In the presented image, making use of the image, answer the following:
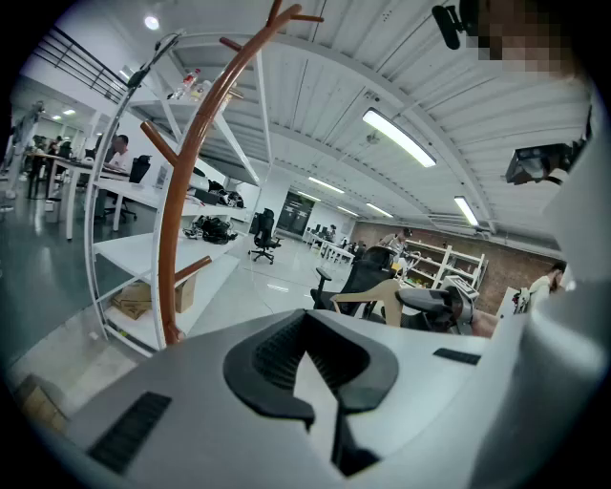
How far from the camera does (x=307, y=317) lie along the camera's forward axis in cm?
9.7

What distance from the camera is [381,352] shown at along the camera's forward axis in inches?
2.02

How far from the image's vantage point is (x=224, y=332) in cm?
6.7

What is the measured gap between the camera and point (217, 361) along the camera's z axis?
4.5 centimetres

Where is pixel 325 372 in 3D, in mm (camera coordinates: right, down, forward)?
(13, 89, 80)

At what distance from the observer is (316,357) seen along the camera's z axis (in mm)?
89

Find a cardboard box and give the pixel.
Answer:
[143,297]

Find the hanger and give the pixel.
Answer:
(383,291)

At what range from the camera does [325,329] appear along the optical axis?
8.2 cm

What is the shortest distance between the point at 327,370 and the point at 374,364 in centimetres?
4.9

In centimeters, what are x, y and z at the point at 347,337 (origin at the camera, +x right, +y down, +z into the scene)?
(2.2, 4.9, 6.7)

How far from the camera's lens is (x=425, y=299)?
0.16 m

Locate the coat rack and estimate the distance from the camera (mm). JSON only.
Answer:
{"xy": [177, 207], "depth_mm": 204}

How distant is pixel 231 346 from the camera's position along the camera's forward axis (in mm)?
56
